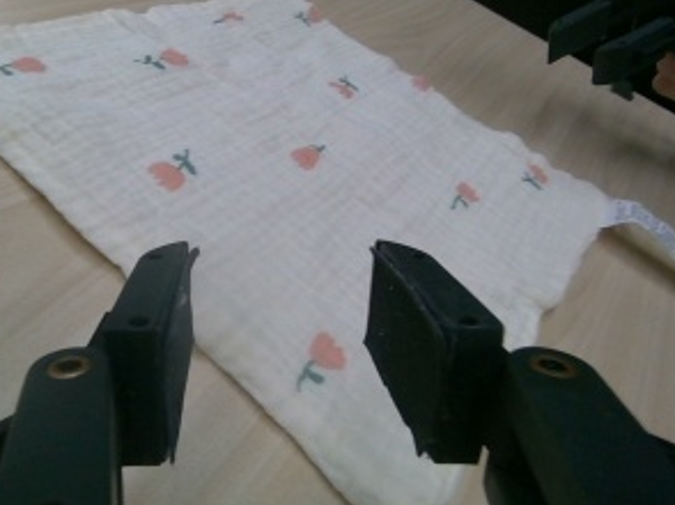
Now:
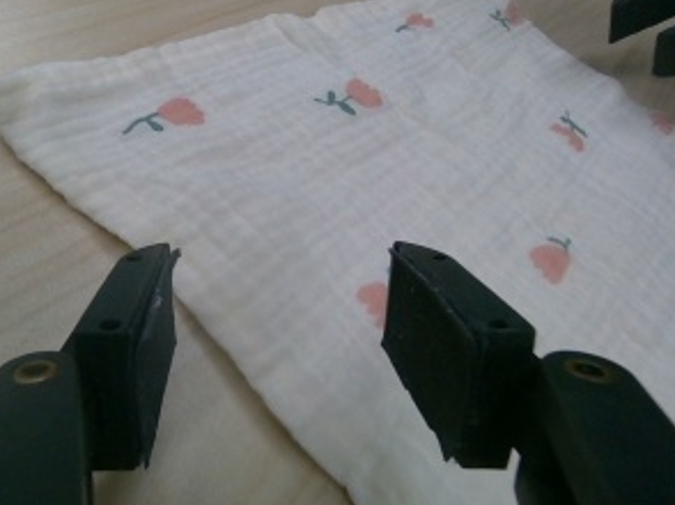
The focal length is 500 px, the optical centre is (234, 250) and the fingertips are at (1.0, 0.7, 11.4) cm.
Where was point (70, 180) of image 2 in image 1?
out of view
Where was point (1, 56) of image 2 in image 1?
out of view
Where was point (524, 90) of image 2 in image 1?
[312, 61]
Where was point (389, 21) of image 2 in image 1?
[206, 17]
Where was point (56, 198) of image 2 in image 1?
out of view
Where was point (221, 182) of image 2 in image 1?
[52, 104]
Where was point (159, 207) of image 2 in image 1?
[2, 114]
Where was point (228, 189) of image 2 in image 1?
[57, 108]
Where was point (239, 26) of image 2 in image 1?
[82, 15]
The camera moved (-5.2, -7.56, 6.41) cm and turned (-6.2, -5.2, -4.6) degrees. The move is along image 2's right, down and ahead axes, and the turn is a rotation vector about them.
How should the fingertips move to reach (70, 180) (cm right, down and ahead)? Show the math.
Same point in image 1: out of view, so can't triangulate
Estimated depth ≈ 14.9 cm
Right of the camera = (x - centre x) · depth / focal length = (70 - 234) · 14.9 / 500 = -4.9 cm
Down from the camera = (y - centre y) · depth / focal length = (180 - 250) · 14.9 / 500 = -2.1 cm
Offset = (right, down, depth) - fingertips = (-4.9, -2.1, 14.9) - (1.0, 0.7, 11.4) = (-5.9, -2.8, 3.5) cm
Would the fingertips close on that exact spot? no
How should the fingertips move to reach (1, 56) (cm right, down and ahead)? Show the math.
Same point in image 1: out of view, so can't triangulate
Estimated depth ≈ 16.9 cm
Right of the camera = (x - centre x) · depth / focal length = (1 - 234) · 16.9 / 500 = -7.9 cm
Down from the camera = (y - centre y) · depth / focal length = (56 - 250) · 16.9 / 500 = -6.6 cm
Offset = (right, down, depth) - fingertips = (-7.9, -6.6, 16.9) - (1.0, 0.7, 11.4) = (-8.9, -7.3, 5.5) cm
Would the fingertips close on that exact spot? no
